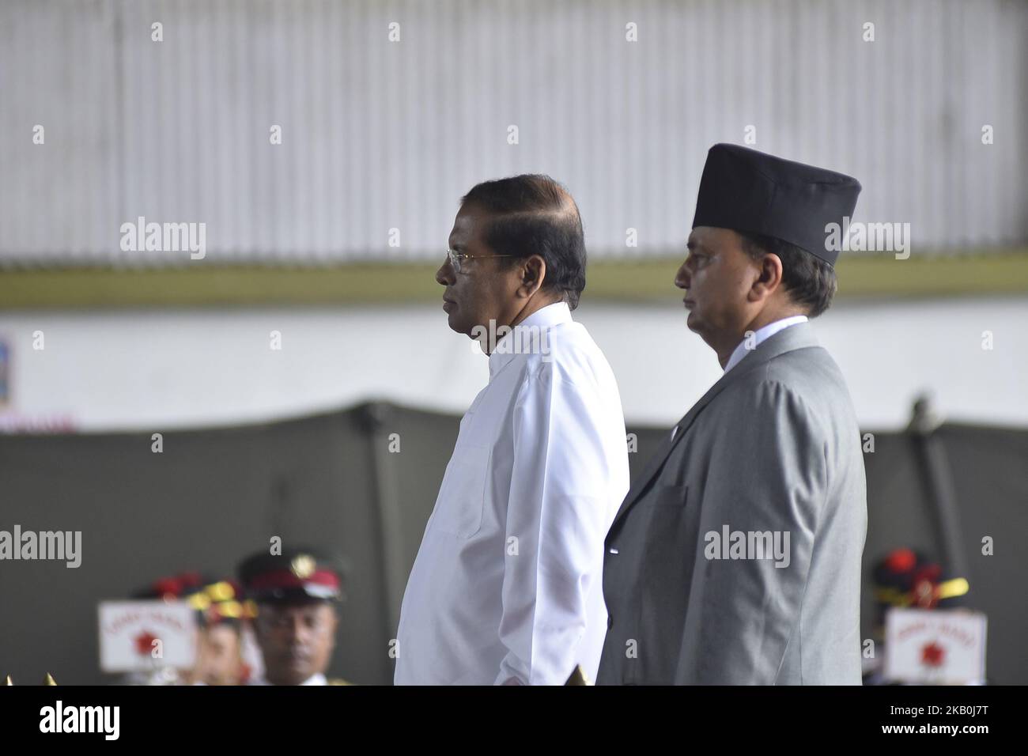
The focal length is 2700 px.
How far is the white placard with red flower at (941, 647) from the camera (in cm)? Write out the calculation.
Endpoints: (884, 646), (986, 646)
Physical size ≈ 26.2 cm
Size in the image = 986 − 884 = 102 px
Depth = focal length × physical size / size in the image = 2700 × 26.2 / 102 = 693.5 cm
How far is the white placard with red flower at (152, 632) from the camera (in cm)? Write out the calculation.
Endpoints: (98, 636), (196, 636)
Physical size ≈ 25.6 cm
Size in the image = 196 − 98 = 98 px
Depth = focal length × physical size / size in the image = 2700 × 25.6 / 98 = 705.3 cm
